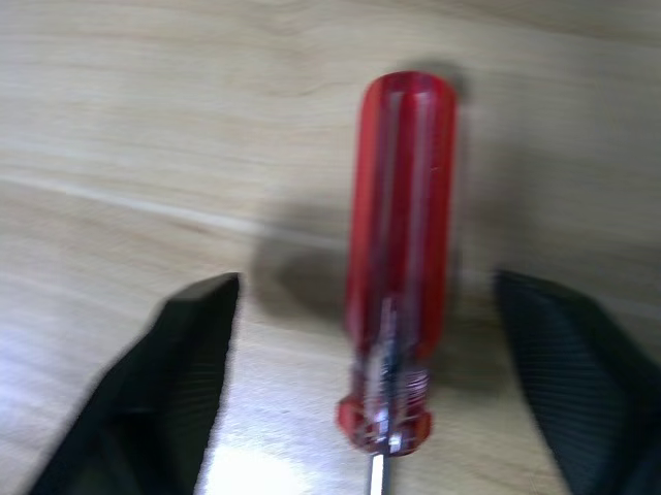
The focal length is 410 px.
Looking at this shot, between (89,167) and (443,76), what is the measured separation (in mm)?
109

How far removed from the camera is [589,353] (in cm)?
6.5

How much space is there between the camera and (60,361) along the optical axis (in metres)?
0.124

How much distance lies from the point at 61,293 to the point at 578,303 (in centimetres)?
13.9

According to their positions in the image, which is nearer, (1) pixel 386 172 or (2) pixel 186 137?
(1) pixel 386 172

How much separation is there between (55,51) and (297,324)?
0.390 ft

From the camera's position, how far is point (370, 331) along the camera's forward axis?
93mm

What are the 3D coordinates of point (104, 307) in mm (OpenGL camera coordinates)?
(-68, -17, -123)

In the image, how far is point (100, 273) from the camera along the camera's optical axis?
0.124 m

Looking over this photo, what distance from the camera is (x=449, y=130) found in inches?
3.77

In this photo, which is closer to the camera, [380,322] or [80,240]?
[380,322]

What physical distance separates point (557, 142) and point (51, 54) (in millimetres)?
156

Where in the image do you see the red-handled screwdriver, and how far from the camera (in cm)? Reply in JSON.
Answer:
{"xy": [401, 237], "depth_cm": 9.2}

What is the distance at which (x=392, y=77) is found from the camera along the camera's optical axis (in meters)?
0.095

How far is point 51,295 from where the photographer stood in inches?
4.97

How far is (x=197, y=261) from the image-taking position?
11.8cm

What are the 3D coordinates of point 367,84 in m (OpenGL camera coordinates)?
(0.011, 0.046, -0.112)
